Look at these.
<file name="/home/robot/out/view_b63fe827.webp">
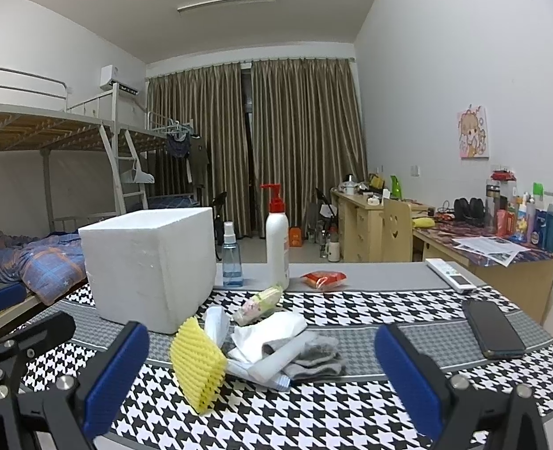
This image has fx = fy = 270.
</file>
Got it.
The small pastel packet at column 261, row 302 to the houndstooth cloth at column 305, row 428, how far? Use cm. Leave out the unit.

21.8

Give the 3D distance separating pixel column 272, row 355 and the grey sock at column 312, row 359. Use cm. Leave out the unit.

4.5

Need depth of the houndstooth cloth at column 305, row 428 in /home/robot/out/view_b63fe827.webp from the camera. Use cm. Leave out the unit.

19.7

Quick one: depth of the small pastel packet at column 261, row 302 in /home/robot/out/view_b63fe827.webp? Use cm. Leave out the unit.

39.7

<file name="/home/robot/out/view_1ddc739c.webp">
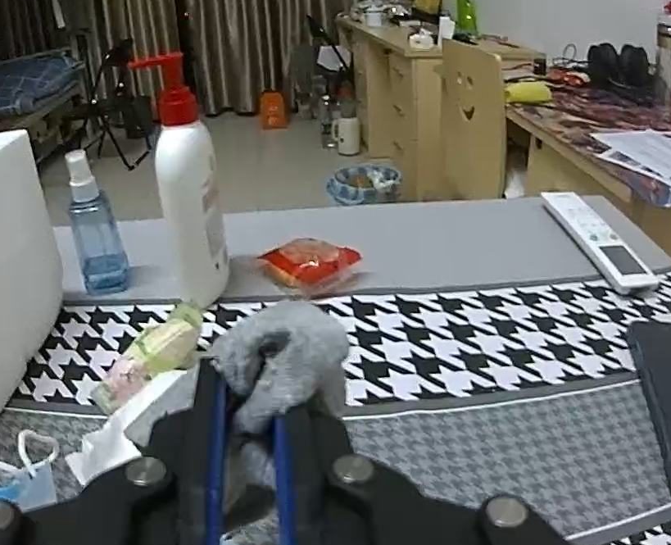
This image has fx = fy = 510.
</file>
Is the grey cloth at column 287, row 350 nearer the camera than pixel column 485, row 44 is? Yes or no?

yes

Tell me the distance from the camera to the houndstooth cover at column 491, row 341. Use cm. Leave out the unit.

36.4

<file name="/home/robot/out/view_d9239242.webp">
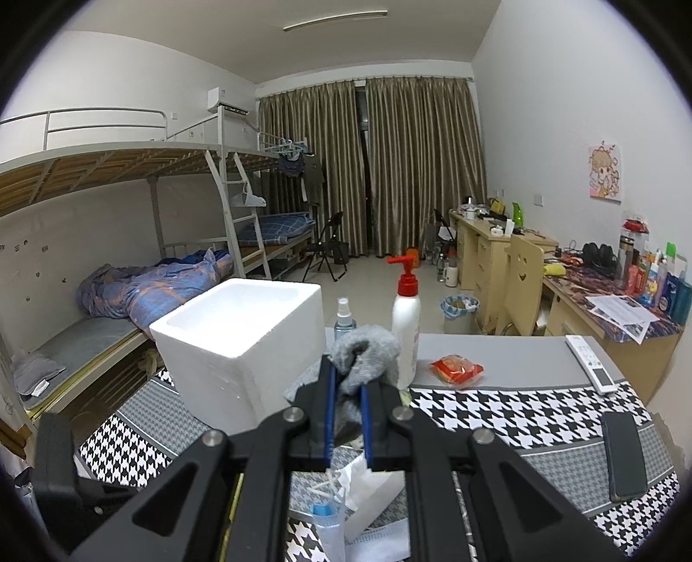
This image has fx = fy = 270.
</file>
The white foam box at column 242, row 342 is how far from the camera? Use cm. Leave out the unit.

23.5

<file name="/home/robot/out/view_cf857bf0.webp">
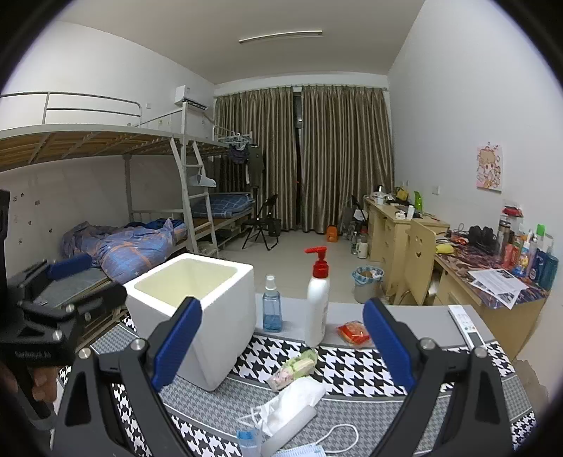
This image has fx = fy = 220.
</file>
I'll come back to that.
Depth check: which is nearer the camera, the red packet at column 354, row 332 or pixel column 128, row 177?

red packet at column 354, row 332

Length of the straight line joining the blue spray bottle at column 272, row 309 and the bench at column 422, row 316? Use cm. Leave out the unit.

38.3

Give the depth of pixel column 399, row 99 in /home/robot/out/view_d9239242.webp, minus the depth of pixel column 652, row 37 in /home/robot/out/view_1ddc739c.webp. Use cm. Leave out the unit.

187.4

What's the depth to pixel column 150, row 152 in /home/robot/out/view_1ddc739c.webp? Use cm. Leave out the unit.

302.4

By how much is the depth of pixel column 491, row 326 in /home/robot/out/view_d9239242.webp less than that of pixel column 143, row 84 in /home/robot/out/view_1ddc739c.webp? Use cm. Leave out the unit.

167.8

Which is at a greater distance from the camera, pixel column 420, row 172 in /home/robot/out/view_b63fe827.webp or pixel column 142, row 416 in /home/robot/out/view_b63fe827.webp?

pixel column 420, row 172 in /home/robot/out/view_b63fe827.webp

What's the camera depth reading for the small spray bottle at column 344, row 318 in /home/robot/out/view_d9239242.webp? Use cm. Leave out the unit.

40.7

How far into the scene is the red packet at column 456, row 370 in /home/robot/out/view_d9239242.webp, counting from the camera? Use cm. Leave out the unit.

37.9

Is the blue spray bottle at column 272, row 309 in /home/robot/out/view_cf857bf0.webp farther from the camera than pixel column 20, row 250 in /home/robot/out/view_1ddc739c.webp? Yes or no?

yes

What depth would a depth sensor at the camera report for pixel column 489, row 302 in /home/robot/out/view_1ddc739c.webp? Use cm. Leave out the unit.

40.6

